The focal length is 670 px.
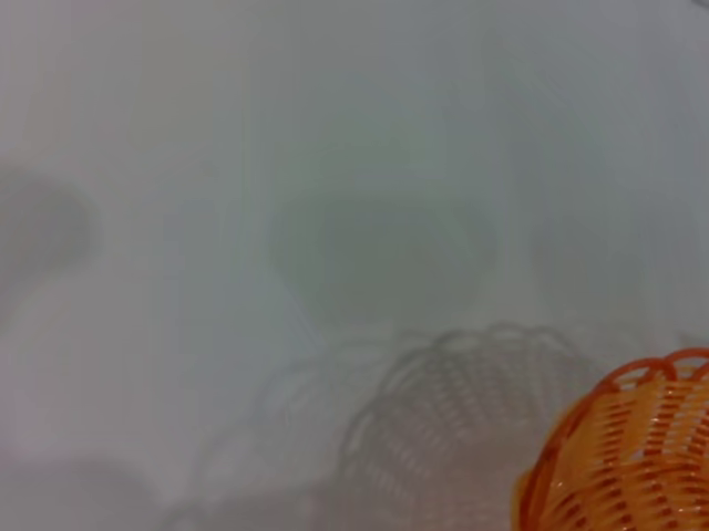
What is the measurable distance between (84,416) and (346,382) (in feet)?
0.292

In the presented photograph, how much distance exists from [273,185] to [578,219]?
17.7cm

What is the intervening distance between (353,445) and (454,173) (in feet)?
0.430

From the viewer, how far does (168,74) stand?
23.1cm

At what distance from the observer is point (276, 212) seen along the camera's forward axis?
0.242 m

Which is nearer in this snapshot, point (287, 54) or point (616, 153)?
point (287, 54)

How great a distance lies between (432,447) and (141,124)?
0.510ft

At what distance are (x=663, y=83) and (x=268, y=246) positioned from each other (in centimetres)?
32.0

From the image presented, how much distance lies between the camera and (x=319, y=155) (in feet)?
0.853

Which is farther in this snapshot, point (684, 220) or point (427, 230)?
point (684, 220)

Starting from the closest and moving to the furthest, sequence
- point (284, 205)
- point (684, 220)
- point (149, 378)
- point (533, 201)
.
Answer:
1. point (149, 378)
2. point (284, 205)
3. point (533, 201)
4. point (684, 220)

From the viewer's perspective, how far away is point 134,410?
0.197 m

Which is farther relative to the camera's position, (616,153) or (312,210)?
(616,153)

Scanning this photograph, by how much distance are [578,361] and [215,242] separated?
0.608 ft

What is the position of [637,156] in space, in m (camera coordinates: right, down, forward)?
(0.168, -0.065, 0.394)

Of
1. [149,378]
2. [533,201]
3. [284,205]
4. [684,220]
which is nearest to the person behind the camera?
[149,378]

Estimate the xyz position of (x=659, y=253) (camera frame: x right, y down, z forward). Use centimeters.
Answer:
(17.5, -0.8, 38.2)

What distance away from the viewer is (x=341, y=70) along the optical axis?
27.7 centimetres

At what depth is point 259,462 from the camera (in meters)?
0.214

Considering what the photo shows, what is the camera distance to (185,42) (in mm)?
238

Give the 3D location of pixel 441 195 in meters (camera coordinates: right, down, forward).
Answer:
(0.041, -0.032, 0.292)

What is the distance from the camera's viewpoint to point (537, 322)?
1.009 ft

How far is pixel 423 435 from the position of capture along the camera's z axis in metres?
0.255
